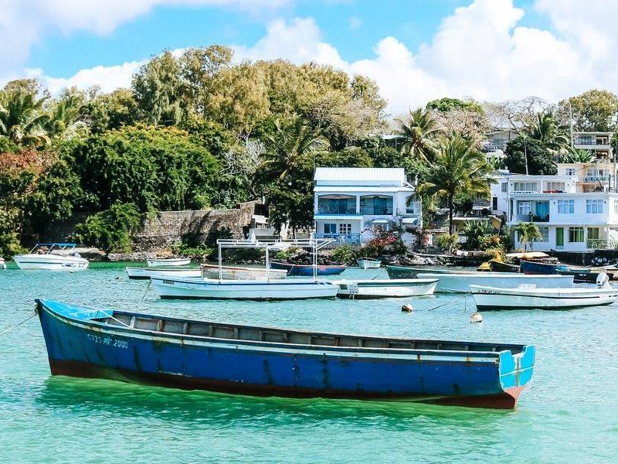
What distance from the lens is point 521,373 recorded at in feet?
63.3

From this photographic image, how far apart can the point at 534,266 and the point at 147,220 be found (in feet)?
117

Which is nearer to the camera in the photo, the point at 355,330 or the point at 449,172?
the point at 355,330

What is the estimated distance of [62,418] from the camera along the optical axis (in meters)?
20.4

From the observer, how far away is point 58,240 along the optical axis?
80089 mm

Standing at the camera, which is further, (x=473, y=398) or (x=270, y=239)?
(x=270, y=239)

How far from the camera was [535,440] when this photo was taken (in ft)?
59.7

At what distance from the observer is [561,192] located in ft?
244

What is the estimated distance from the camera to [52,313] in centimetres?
2299

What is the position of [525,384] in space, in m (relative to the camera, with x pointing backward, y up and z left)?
(-19.65, -2.73, -3.87)

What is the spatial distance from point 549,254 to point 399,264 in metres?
9.37

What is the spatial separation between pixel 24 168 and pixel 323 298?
40.5 meters

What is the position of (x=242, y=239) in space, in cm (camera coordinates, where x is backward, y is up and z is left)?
(-7918, -52, 465)

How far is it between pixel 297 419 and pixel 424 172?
56723 mm

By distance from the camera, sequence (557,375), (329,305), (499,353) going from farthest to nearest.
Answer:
(329,305), (557,375), (499,353)

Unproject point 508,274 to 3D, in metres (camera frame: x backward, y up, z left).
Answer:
(-46.08, -1.79, -8.36)

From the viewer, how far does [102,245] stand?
78.2m

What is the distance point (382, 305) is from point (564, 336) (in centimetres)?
1195

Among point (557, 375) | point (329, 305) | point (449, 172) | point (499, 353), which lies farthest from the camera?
point (449, 172)

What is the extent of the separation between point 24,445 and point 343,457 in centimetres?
528

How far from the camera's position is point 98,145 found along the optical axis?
7832cm

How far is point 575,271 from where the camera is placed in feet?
161

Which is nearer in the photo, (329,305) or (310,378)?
(310,378)
